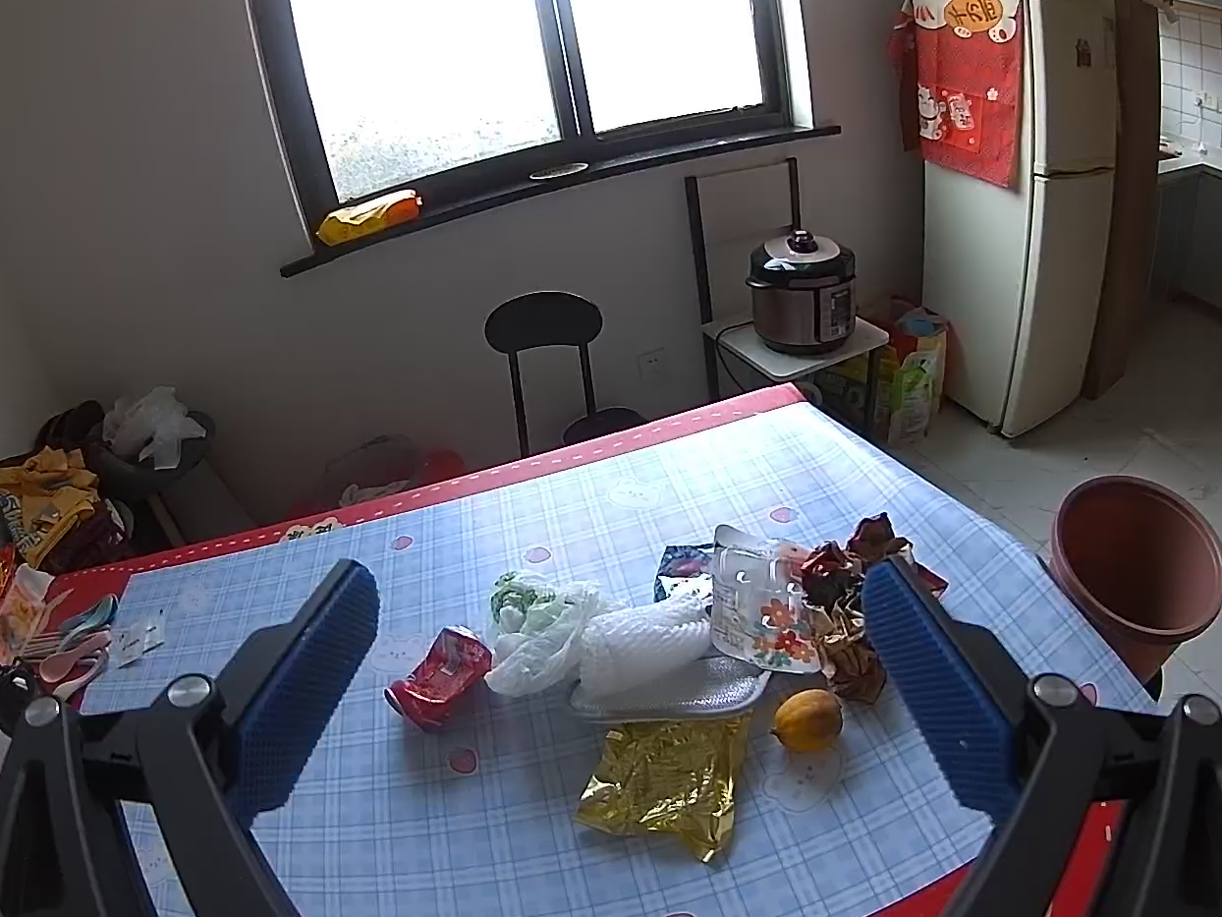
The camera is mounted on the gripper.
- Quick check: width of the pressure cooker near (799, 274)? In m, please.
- around 0.258 m
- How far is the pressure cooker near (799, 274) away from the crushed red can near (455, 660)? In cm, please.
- around 117.2 cm
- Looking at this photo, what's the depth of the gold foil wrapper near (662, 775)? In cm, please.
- around 39.3 cm
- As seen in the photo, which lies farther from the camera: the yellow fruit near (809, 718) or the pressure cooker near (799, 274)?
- the pressure cooker
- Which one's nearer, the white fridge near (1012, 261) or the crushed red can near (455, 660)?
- the crushed red can
